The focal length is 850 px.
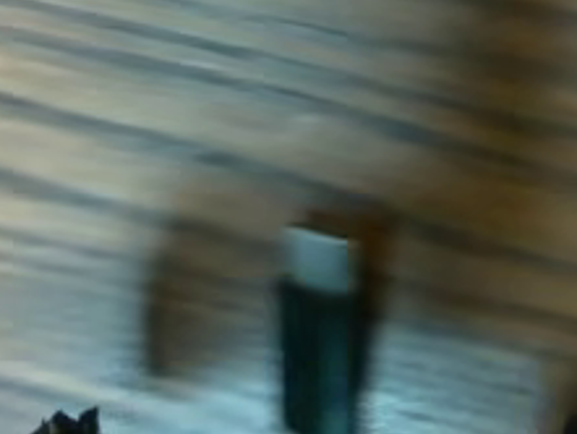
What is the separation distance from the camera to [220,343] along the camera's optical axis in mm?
110

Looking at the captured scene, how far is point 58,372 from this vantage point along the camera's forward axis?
11.6 centimetres

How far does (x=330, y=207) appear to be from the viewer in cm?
10.1

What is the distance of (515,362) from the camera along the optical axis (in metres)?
0.104

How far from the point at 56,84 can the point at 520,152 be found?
5.5 centimetres

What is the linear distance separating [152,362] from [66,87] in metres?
0.037

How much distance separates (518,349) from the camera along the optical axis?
4.05 inches

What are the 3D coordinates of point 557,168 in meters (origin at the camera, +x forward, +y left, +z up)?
(0.095, -0.031, 0.006)

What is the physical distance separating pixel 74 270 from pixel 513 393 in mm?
57

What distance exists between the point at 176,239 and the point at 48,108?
22mm

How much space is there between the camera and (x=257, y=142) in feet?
0.327

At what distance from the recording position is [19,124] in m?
0.104

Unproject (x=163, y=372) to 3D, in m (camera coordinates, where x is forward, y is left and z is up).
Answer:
(0.113, 0.016, -0.020)

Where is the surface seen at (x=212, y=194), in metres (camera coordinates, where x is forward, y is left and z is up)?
(0.103, 0.009, 0.003)

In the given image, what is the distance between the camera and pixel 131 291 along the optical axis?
0.359 ft

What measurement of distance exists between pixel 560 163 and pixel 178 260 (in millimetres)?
47

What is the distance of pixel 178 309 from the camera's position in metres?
0.109
